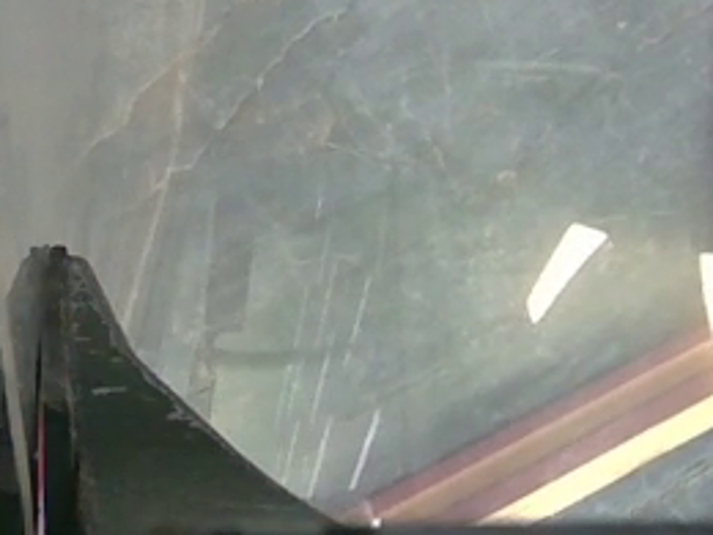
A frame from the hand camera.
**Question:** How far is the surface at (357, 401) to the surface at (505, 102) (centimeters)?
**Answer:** 9.3 centimeters

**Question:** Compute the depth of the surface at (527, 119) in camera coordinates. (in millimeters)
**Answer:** 323 millimeters

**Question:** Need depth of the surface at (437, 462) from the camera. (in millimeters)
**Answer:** 380 millimeters

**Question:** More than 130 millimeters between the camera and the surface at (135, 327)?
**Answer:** Yes

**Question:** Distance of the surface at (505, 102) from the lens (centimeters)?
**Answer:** 31.5 centimeters

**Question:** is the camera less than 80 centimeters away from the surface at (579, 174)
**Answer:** Yes

